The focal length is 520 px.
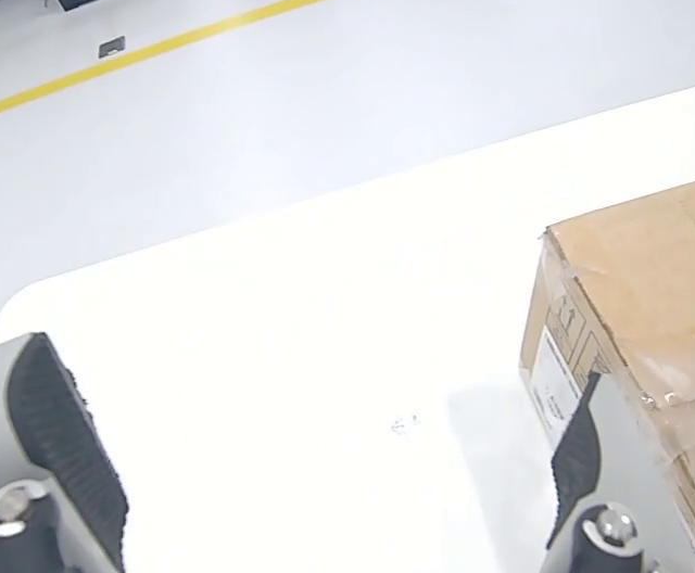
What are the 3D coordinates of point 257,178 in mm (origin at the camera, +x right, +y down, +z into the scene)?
(-259, -309, 1534)

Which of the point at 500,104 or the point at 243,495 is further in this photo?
the point at 500,104

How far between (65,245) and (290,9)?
1.250 m

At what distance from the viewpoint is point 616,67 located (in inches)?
61.59

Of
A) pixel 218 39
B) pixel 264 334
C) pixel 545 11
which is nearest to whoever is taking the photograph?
pixel 264 334

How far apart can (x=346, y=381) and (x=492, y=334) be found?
130mm

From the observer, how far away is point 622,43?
5.326 ft

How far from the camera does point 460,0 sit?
190.8 cm

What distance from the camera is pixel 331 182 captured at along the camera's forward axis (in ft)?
4.831

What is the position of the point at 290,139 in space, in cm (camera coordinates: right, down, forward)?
(-17.2, -43.9, 161.5)

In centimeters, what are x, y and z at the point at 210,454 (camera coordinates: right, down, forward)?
(-11.7, 14.2, 42.2)

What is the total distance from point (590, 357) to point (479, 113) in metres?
1.404

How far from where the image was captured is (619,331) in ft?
0.807

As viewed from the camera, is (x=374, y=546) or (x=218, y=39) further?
(x=218, y=39)

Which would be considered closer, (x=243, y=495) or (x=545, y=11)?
(x=243, y=495)

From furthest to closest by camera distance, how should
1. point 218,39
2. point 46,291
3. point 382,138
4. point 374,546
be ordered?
point 218,39 → point 382,138 → point 46,291 → point 374,546

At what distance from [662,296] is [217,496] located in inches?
13.34

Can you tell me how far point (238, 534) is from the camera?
0.378 metres

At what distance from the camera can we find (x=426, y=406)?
0.418 meters

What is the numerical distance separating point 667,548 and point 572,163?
1.706 ft

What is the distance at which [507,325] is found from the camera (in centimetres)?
45.0

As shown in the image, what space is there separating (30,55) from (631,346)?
8.914 feet

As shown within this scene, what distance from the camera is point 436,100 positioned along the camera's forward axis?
1612 mm
